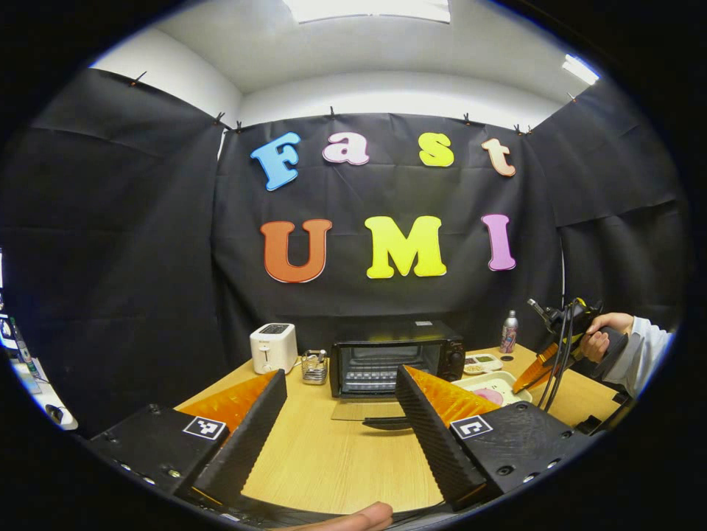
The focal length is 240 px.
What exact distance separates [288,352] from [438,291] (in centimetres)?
61.5

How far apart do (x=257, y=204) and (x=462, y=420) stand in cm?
107.1

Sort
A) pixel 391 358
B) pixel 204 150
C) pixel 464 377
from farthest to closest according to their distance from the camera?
pixel 204 150 > pixel 391 358 > pixel 464 377

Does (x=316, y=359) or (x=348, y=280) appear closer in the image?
(x=316, y=359)

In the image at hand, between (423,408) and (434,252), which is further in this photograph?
(434,252)

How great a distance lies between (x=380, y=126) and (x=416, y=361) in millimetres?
1171

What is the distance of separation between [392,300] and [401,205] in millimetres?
456

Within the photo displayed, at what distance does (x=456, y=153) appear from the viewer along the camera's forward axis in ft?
3.152

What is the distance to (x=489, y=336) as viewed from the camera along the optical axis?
2.829 feet

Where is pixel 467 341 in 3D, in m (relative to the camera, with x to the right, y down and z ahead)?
(0.483, 0.360, 0.863)

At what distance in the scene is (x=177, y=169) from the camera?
0.680 metres

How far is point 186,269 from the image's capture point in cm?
74.9

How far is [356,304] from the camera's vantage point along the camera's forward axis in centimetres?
89.9

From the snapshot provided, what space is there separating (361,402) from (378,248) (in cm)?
64.5

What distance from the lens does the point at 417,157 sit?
0.977 metres

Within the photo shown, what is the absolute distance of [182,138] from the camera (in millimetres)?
666

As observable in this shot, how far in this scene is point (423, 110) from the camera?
3.331 ft

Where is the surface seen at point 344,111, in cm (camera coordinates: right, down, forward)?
(-3.9, -96.4, 104.2)

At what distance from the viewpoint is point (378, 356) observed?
66.8 centimetres

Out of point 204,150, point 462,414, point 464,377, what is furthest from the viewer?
point 204,150

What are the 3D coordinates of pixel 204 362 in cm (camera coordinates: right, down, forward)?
(-61.4, 45.5, 75.5)

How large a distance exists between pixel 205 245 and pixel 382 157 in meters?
0.898

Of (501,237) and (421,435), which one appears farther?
(501,237)
